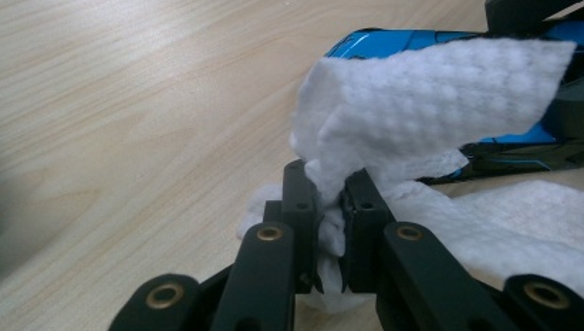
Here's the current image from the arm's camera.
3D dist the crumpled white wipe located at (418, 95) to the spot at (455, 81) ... 0.8 cm
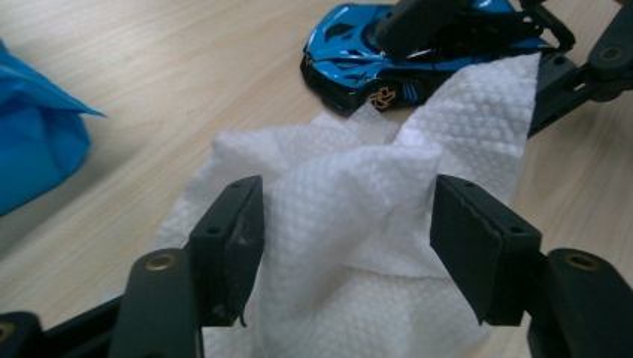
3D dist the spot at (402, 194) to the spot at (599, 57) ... 12.2 cm
